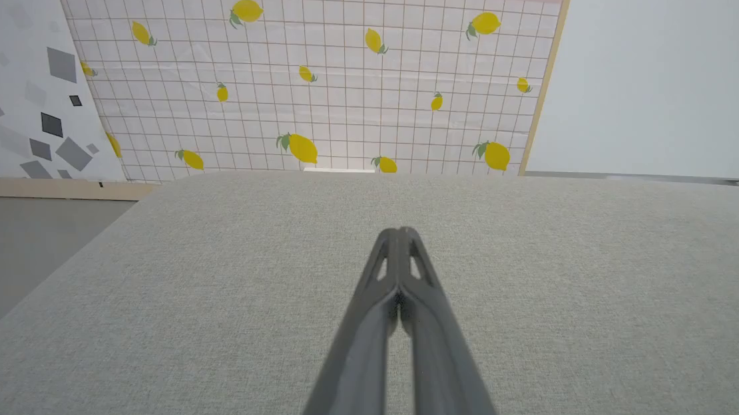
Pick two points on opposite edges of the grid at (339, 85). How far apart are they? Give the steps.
Actual size ≈ 122.3 cm
Edges: (90, 85), (540, 85)
Size in pixels = 540 − 90 = 450 px
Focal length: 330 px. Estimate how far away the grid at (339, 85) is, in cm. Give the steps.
Distance = focal length × actual size / size in pixels = 330 × 122.3 / 450 = 89.7 cm
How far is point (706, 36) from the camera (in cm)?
97.2
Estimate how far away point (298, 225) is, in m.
0.342
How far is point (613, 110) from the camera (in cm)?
109.7
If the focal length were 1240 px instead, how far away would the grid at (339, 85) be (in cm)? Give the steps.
Distance = focal length × actual size / size in pixels = 1240 × 122.3 / 450 = 337.0 cm
